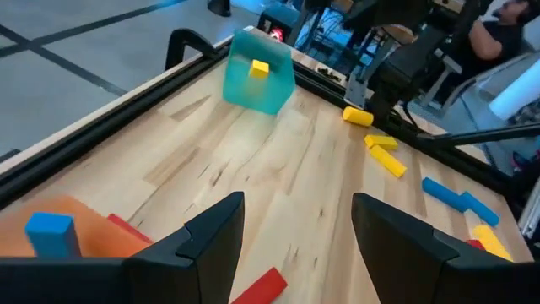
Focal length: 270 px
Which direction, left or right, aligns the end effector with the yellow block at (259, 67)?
left
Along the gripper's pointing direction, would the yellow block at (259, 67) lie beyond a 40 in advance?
no
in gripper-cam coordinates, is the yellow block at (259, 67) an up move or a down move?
up
